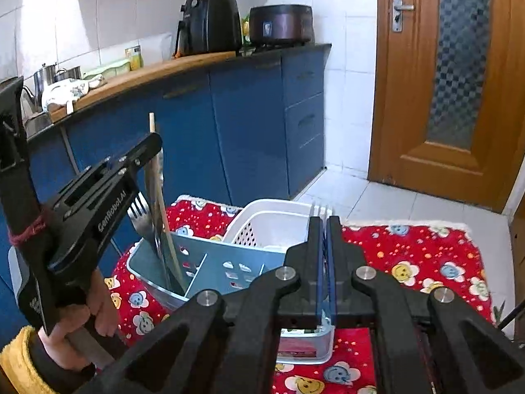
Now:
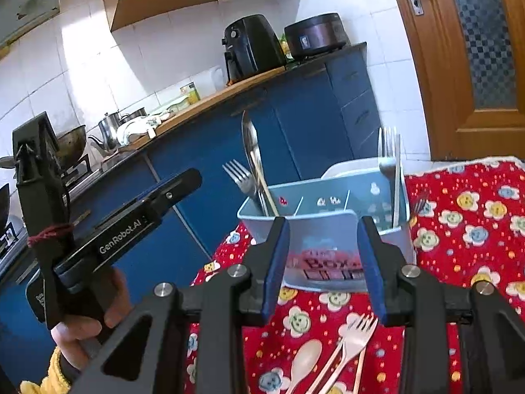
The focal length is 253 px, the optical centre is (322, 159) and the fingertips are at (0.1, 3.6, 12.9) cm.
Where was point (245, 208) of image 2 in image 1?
[138, 253]
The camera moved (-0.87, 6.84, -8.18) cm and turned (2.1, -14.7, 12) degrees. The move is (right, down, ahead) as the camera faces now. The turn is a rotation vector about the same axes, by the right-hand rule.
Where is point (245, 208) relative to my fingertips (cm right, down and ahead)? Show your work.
Same point in image 1: (138, 253)
Lens distortion: too large to triangulate
Depth ≈ 30.2 cm
Right of the camera ≈ -9.5 cm
Down from the camera ≈ 6.1 cm
From the fingertips = (right, down, depth) − fingertips = (-9.5, 6.1, 30.2) − (0.1, 3.6, 12.9) = (-9.6, 2.5, 17.3) cm
Between the fingers? no
